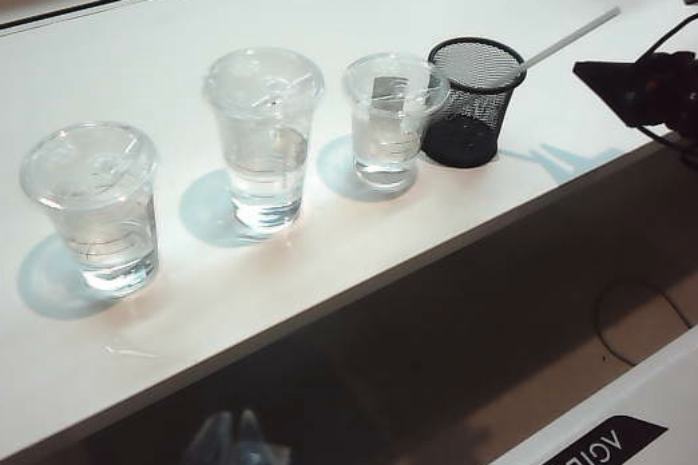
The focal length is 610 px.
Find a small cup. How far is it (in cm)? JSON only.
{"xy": [87, 174], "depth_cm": 43.6}
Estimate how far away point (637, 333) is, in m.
1.33
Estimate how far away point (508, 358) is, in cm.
127.6
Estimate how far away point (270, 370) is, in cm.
124.4
